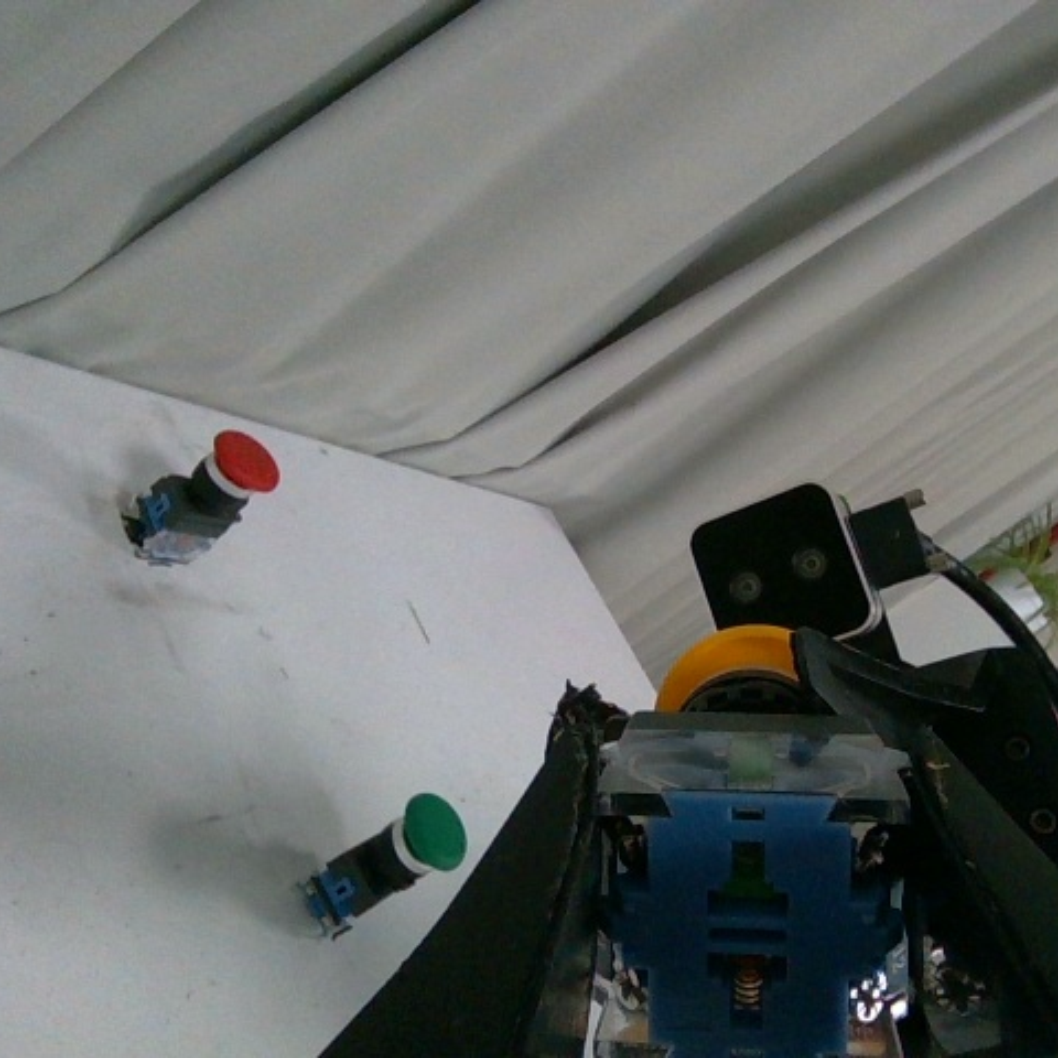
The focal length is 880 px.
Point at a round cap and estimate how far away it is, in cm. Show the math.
Position in the image: (435, 836)
Edges: (435, 796), (435, 867)
Size in pixels = 867 - 796 = 71 px
Physical size: about 3.2 cm
Depth = focal length * physical size / size in pixels = 880 * 3.2 / 71 = 39.7 cm
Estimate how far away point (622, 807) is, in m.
0.08
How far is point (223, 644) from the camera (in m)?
0.47
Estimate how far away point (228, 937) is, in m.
0.37
